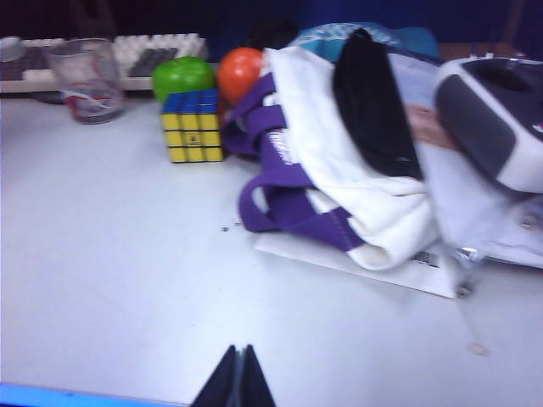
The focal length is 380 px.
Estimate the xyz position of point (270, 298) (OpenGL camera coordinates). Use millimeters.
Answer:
(-4, -67, -267)

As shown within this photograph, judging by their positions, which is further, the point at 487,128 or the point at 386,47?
the point at 386,47

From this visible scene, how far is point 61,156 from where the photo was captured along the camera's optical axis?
1.452 ft

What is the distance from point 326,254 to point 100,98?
0.372 metres

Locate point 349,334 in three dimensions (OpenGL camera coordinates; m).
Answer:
(0.046, -0.083, -0.242)

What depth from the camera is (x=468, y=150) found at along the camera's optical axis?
0.986 feet

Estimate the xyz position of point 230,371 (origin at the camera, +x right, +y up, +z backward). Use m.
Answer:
(-0.010, -0.037, -0.086)

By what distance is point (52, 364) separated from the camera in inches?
9.25

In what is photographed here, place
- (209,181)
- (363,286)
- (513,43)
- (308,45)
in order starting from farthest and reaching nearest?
1. (513,43)
2. (308,45)
3. (209,181)
4. (363,286)

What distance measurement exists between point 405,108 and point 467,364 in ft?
0.750

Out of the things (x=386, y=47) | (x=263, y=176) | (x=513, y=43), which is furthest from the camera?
(x=513, y=43)

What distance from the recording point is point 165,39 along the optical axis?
60.9 cm

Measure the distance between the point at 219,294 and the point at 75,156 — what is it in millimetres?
279

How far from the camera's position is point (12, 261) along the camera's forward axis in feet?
1.008

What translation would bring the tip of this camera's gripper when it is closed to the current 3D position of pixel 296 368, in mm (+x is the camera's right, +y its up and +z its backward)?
(21, -60, -130)

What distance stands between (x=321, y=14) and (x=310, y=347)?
0.566 meters

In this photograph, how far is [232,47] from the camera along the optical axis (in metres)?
0.681

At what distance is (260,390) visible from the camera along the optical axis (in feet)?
0.262

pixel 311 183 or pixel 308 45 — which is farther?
pixel 308 45

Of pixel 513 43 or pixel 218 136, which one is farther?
pixel 513 43

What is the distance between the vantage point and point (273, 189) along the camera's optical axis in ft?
1.009

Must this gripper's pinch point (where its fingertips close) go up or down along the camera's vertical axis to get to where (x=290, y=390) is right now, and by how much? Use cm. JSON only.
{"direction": "down", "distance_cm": 6.8}

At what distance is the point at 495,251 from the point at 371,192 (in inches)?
3.49

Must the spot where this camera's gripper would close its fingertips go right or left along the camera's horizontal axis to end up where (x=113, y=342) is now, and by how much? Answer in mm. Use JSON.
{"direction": "left", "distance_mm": 94}

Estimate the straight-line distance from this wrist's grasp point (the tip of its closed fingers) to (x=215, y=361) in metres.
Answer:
0.151

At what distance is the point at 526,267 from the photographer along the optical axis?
279mm

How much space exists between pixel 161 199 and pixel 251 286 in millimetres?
142
